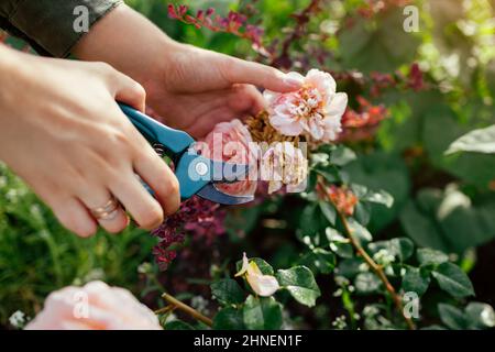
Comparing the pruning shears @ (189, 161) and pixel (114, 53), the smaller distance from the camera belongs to the pruning shears @ (189, 161).
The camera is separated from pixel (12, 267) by 42.7 inches.
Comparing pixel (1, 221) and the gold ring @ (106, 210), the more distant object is pixel (1, 221).
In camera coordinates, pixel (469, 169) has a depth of 41.1 inches.
